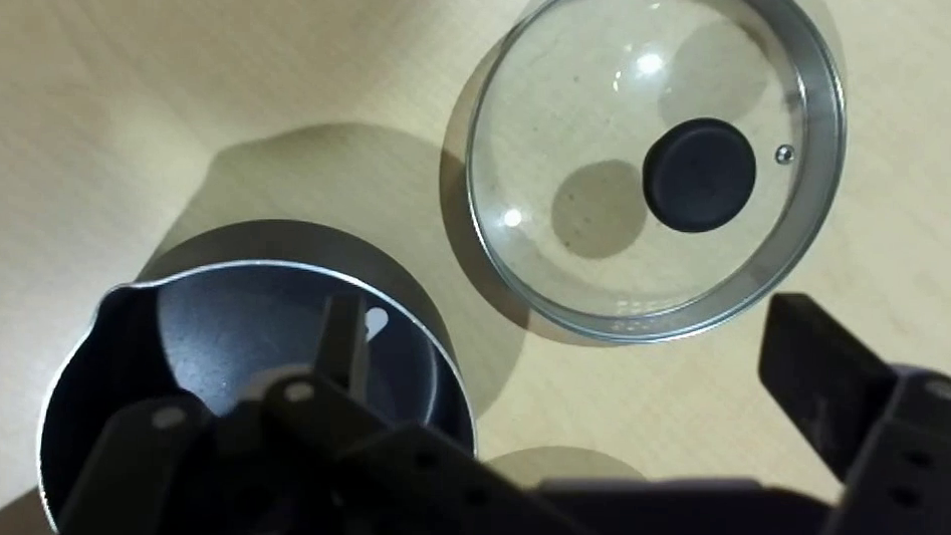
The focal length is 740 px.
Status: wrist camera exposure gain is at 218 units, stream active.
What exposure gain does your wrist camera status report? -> The reported exposure gain is 218 units.
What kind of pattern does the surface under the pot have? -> It has a pale wood-grain pattern.
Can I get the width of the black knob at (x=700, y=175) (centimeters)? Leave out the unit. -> 5.4
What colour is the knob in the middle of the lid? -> The knob is black.
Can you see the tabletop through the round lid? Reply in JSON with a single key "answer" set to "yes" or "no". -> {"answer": "yes"}
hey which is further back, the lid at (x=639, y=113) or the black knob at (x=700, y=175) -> lid
